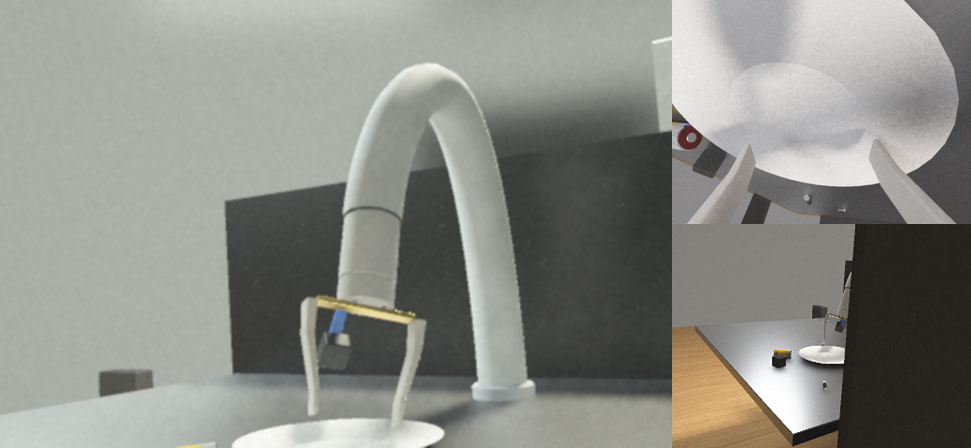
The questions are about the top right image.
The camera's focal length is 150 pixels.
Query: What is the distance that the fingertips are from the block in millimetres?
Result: Roughly 204mm
